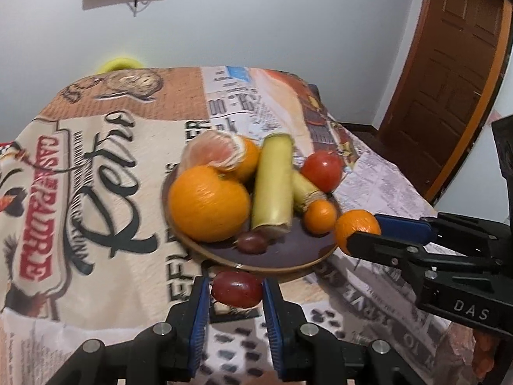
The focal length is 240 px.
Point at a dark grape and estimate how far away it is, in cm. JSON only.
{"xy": [252, 243], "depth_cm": 19.8}
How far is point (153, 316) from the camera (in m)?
0.163
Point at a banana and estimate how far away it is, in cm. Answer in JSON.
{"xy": [305, 190], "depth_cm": 23.9}
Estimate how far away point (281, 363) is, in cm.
6.6
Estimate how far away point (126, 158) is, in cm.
28.4
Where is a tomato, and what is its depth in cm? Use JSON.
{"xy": [323, 171], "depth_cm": 25.2}
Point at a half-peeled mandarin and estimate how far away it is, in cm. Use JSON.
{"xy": [221, 155], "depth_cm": 18.6}
